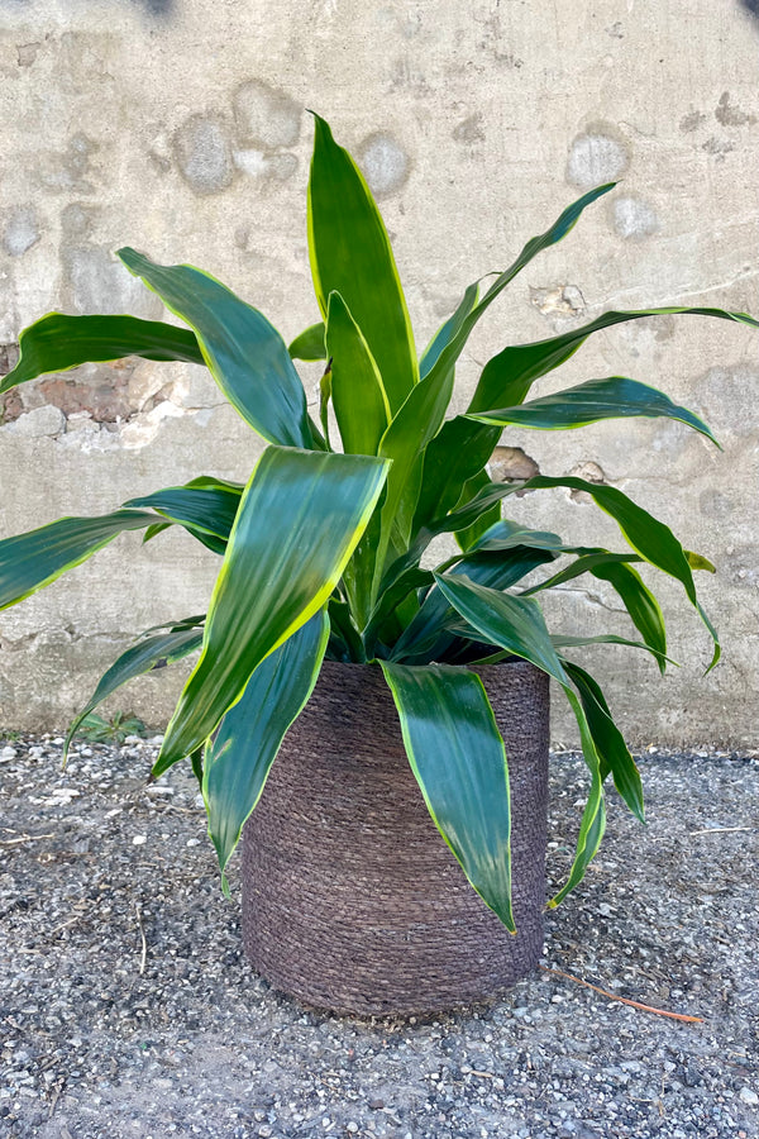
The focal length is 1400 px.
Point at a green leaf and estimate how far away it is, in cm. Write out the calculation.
Pixel: (439, 400)
Edge pixels: (378, 563), (610, 184)
Span in the image = sqrt((610 - 378)**2 + (563 - 184)**2) = 444 px
Real span ~ 33.0 cm
Depth = focal length * real span / span in the image = 1400 * 33.0 / 444 = 104.1 cm
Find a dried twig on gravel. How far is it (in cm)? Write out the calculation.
Pixel: (625, 999)
Edge pixels: (540, 967), (702, 1023)
Span in the image = sqrt((702 - 540)**2 + (1023 - 967)**2) = 171 px
Real span ~ 14.4 cm
Depth = focal length * real span / span in the image = 1400 * 14.4 / 171 = 117.9 cm
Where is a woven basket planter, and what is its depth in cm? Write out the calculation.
Pixel: (387, 857)
Edge pixels: (347, 1011), (478, 670)
Span in the image = sqrt((478 - 347)**2 + (1011 - 670)**2) = 365 px
Real span ~ 29.3 cm
Depth = focal length * real span / span in the image = 1400 * 29.3 / 365 = 112.4 cm
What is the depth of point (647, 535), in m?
1.072
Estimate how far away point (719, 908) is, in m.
1.357
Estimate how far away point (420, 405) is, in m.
0.998
